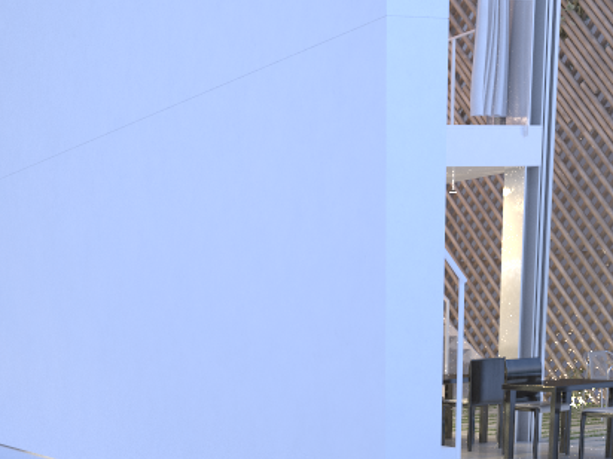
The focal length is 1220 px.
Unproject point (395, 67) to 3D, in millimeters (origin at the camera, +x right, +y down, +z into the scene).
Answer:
(224, -383, 3680)

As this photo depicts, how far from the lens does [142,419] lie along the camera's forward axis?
527cm

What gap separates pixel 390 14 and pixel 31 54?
3.01m

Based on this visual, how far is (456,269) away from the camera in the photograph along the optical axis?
4.33 meters

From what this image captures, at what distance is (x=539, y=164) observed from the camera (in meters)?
6.28

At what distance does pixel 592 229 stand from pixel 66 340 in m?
3.63

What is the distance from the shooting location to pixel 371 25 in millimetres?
3736

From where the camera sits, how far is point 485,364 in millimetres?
5975

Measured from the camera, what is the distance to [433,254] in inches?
146

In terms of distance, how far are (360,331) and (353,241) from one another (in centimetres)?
25

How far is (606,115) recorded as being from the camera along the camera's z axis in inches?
325

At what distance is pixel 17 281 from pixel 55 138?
39.2 inches

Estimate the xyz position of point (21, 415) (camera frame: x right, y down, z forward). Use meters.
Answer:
(-1.55, 0.92, 6.86)

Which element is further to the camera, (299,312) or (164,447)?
(164,447)

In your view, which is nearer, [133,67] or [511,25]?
[133,67]

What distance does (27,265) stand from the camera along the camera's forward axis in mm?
6574

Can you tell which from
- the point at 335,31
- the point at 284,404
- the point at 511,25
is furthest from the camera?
the point at 511,25

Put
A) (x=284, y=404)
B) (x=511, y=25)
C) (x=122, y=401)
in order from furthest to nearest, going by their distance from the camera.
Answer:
1. (x=511, y=25)
2. (x=122, y=401)
3. (x=284, y=404)

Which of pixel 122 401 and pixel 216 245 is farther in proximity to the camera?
pixel 122 401

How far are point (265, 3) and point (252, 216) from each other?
59 cm

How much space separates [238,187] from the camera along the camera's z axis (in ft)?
14.6

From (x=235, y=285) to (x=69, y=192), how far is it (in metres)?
1.72

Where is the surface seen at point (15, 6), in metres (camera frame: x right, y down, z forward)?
(-1.35, -0.97, 6.47)
